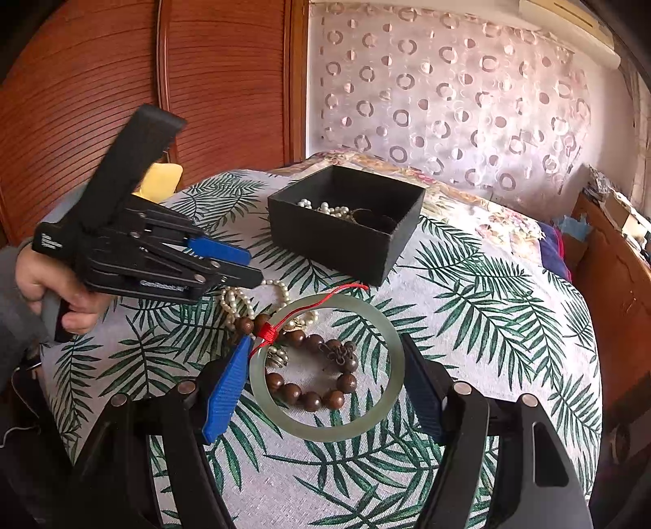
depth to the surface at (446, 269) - 25 cm
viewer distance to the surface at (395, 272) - 24 cm
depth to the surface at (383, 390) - 15 cm
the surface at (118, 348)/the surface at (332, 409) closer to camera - The surface at (332, 409)
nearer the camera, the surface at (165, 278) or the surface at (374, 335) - The surface at (165, 278)
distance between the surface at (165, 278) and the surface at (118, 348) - 13 cm
